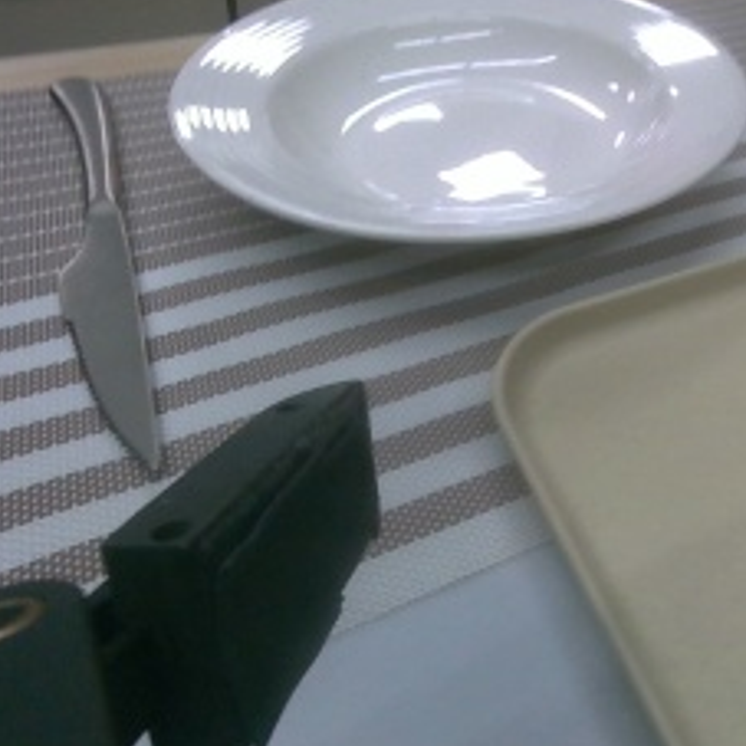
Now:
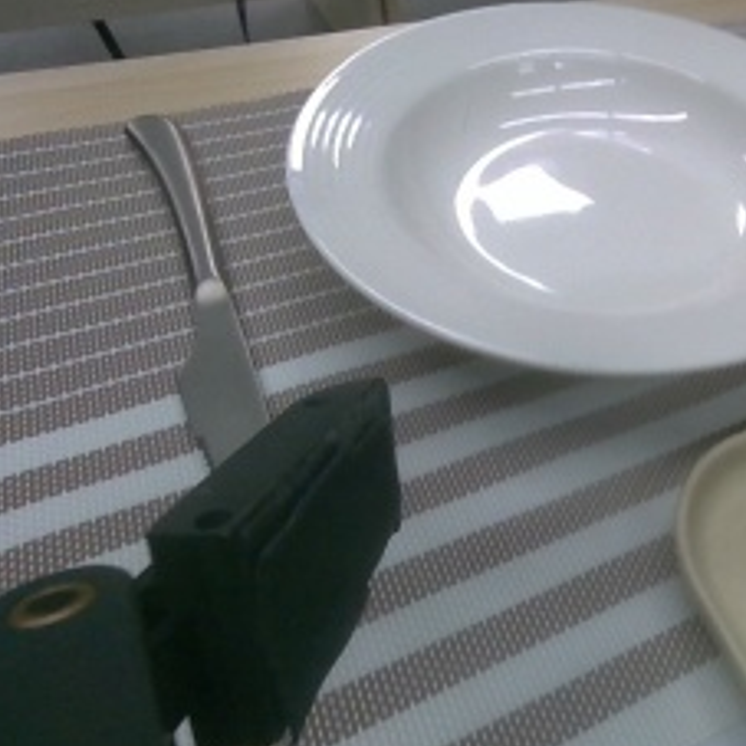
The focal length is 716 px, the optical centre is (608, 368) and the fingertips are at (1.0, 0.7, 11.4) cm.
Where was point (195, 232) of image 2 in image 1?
[98, 164]
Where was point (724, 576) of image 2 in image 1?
[545, 434]
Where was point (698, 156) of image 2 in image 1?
[568, 89]
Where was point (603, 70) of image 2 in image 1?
[479, 24]
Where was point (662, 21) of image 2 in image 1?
out of view
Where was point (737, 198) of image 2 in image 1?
[604, 119]
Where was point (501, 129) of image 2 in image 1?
[386, 80]
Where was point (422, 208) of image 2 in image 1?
[304, 138]
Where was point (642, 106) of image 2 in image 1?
[515, 52]
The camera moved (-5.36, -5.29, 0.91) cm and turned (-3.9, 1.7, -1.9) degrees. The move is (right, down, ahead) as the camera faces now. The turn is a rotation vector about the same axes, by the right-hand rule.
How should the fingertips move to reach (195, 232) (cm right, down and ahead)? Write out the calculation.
Same point in image 1: (98, 164)
Lens distortion: small
Without the rotation = (98, 164) rotated by (3.9, -1.7, 1.9) degrees = (61, 87)
Shift in y = 87 - 232 = -145 px
Pixels from centre = 87 - 368 = -281 px
Depth = (focal length * move down - pixels from centre * move ahead) / shift = (716 * (-5.29) - (-281) * 0.91) / (-145) = (-3787.64 - (-255.71)) / (-145) = -3531.93 / (-145) = 24.4 cm
Right of the camera = (x - centre x) * depth / focal length = (195 - 608) * 24.4 / 716 = -14.1 cm
Down from the camera = (y - centre y) * depth / focal length = (232 - 368) * 24.4 / 716 = -4.6 cm
From the fingertips = (right, down, depth) - fingertips = (-14.1, -4.6, 24.4) - (1.0, 0.7, 11.4) = (-15.1, -5.3, 13.0) cm
Is that point where the fingertips would close? no
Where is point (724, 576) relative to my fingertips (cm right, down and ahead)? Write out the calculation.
Same point in image 1: (545, 434)
Lens distortion: small
Without the rotation = (545, 434) rotated by (3.9, -1.7, 1.9) degrees = (522, 383)
Shift in x = 522 - 724 = -202 px
Pixels from centre = 522 - 608 = -86 px
Depth = (focal length * move right - pixels from centre * move ahead) / shift = (716 * (-5.36) - (-86) * 0.91) / (-202) = (-3837.76 - (-78.26)) / (-202) = -3759.5 / (-202) = 18.6 cm
Right of the camera = (x - centre x) * depth / focal length = (724 - 608) * 18.6 / 716 = 3.0 cm
Down from the camera = (y - centre y) * depth / focal length = (576 - 368) * 18.6 / 716 = 5.4 cm
From the fingertips = (right, down, depth) - fingertips = (3.0, 5.4, 18.6) - (1.0, 0.7, 11.4) = (2.0, 4.7, 7.2) cm
Is that point where the fingertips would close? no
